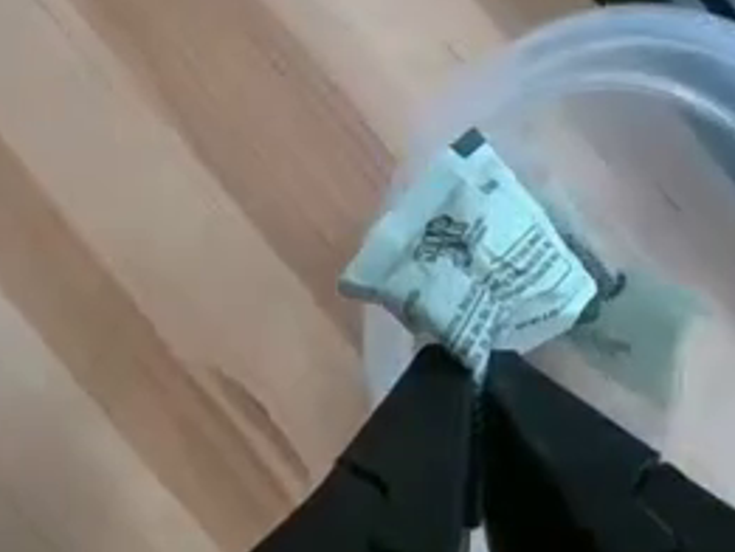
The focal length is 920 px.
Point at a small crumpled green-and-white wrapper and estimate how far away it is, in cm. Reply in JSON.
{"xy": [471, 268], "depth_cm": 11.0}
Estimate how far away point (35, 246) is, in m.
0.167
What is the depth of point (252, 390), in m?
0.174
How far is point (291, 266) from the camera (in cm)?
18.0
